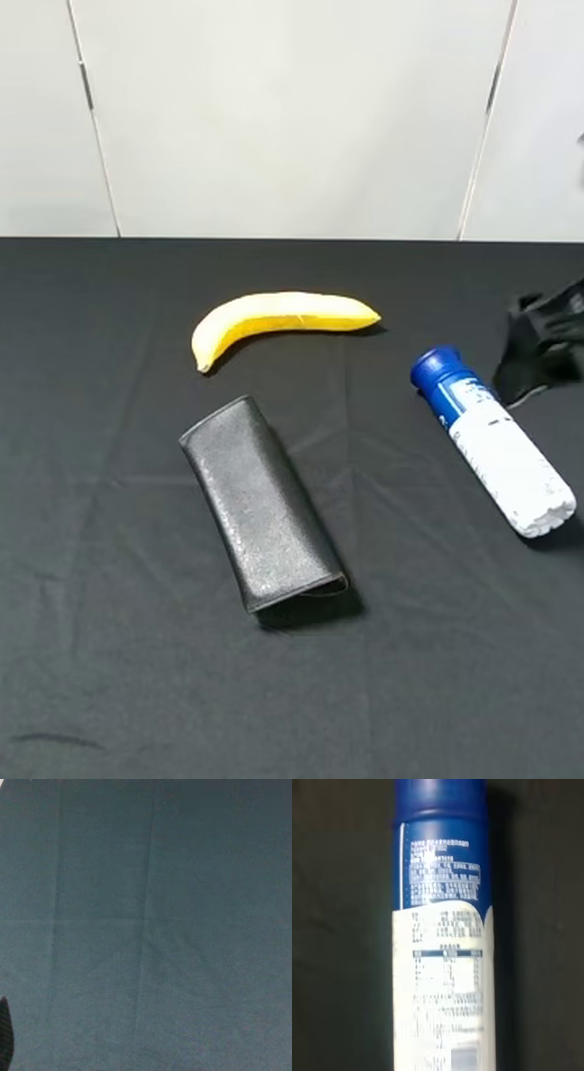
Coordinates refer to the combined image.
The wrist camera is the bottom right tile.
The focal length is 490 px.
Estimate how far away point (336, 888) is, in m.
0.272
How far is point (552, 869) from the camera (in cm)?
26.2
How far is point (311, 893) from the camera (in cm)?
27.2
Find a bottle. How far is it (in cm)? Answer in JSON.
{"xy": [445, 989], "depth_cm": 22.0}
